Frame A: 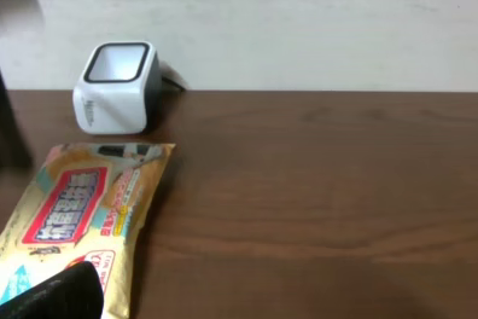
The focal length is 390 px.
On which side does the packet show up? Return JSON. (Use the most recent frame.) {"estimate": "left"}
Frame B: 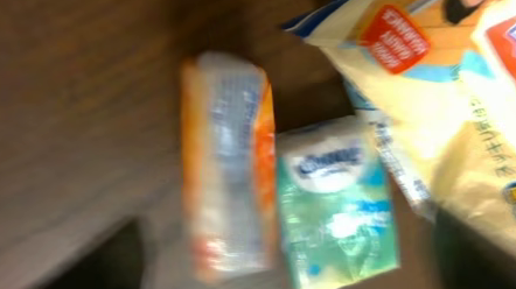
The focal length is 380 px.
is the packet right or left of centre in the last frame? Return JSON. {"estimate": "right"}
